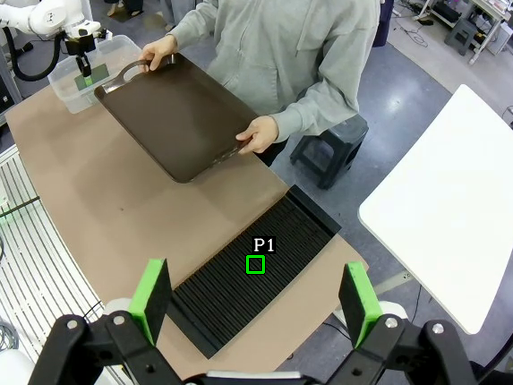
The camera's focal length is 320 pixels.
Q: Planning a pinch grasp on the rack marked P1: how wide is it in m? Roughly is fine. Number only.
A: 0.17
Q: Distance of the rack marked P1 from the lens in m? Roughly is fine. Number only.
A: 0.78
